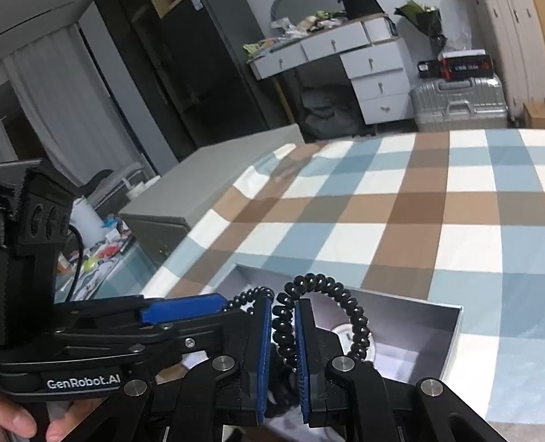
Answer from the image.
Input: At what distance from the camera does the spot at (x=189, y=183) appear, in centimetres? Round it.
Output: ~60 centimeters
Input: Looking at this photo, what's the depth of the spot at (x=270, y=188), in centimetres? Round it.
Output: ~50 centimeters
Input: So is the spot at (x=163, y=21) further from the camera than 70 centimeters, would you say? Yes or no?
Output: yes
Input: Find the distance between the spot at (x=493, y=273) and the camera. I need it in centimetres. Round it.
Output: ~18 centimeters
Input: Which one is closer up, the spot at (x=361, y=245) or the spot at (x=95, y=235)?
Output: the spot at (x=361, y=245)
